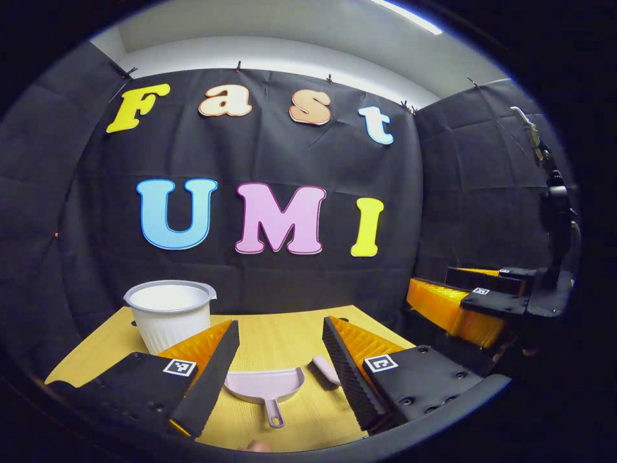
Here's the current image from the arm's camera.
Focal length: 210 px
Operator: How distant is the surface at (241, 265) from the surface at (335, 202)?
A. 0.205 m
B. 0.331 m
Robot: B
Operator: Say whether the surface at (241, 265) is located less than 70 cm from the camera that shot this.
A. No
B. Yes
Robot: B
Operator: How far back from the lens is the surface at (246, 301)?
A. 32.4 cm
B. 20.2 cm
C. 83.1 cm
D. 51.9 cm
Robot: D
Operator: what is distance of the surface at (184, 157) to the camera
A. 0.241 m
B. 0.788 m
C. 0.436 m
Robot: C
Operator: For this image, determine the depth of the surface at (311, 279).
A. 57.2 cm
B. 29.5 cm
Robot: A
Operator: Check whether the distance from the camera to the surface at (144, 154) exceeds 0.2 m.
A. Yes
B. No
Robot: A
